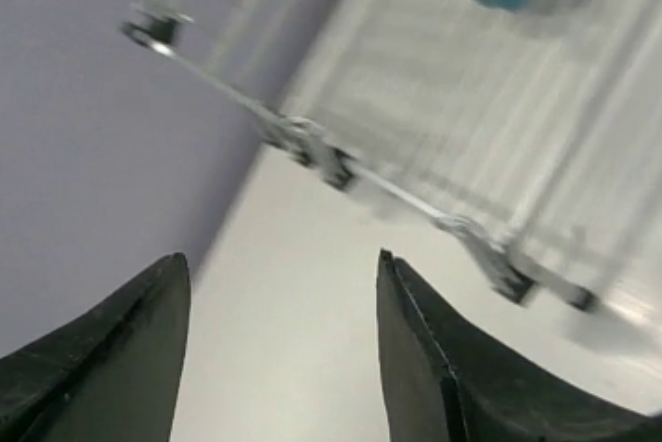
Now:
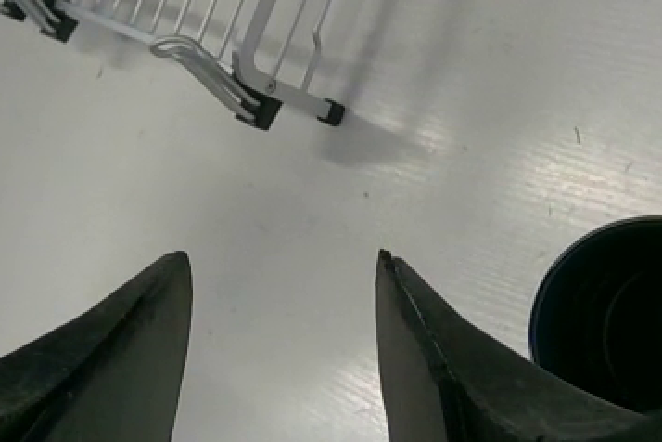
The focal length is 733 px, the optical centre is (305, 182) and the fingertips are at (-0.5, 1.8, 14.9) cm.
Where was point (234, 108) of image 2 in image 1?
[495, 281]
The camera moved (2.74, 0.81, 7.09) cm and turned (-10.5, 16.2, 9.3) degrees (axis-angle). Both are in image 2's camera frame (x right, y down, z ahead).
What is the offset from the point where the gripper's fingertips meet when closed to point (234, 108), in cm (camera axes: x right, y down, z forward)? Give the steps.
In image 1: (495, 281)
Lens distortion: small
With the camera's turn undone = (495, 281) rotated by (10.5, -16.2, -9.3) degrees = (286, 130)
Disparity in x = 286 − 234 = 52 px
Pixels from centre = 286 − 305 = -19 px
Depth = (focal length × move right − pixels from centre × move ahead) ÷ disparity = (733 × 2.74 − (-19) × 7.09) ÷ 52 = (2008.42 − (-134.71)) ÷ 52 = 2143.13 ÷ 52 = 41.2 cm
Right of the camera = (x − centre x) × depth ÷ focal length = (234 − 305) × 41.2 ÷ 733 = -4.0 cm
Down from the camera = (y − centre y) × depth ÷ focal length = (108 − 182) × 41.2 ÷ 733 = -4.2 cm
From the fingertips = (right, down, depth) − fingertips = (-4.0, -4.2, 41.2) − (-0.5, 1.8, 14.9) = (-3.5, -6.0, 26.3) cm
If I closed now, would that point be between the fingertips? no
